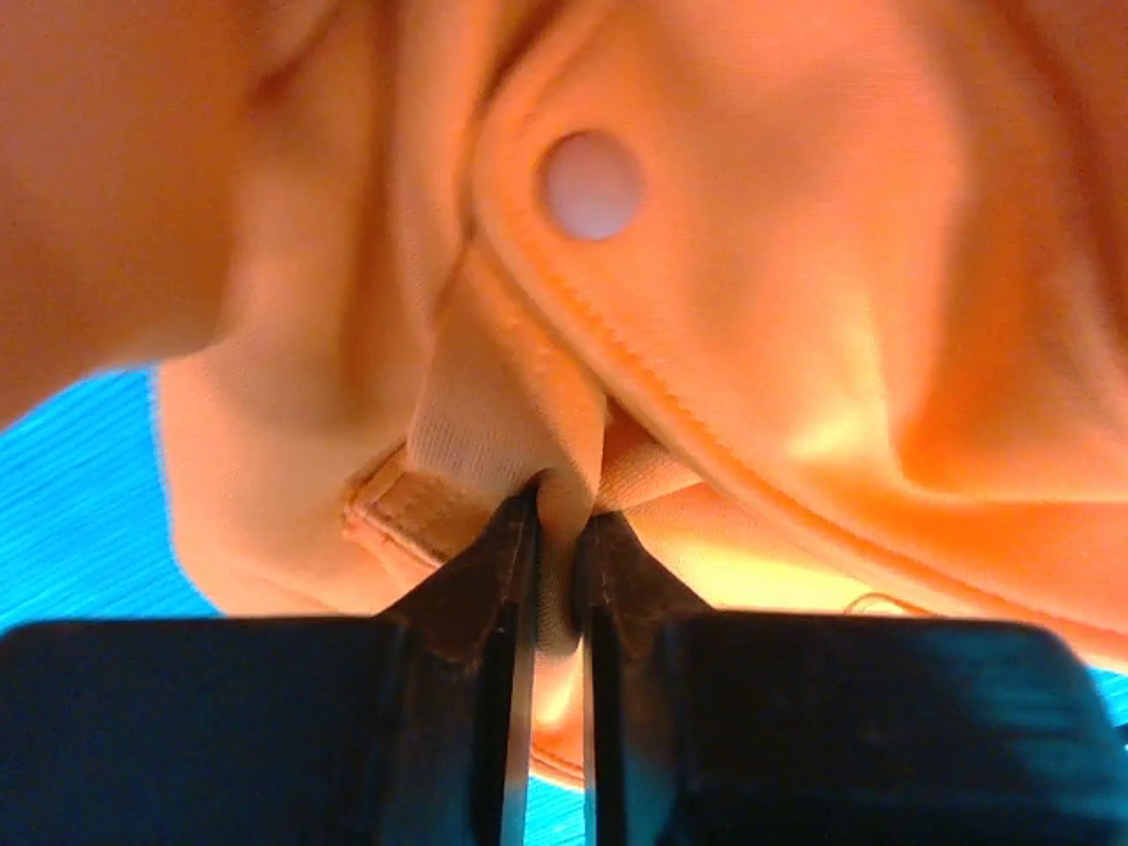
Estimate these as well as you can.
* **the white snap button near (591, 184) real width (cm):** 1.6
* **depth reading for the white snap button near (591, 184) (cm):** 10.8
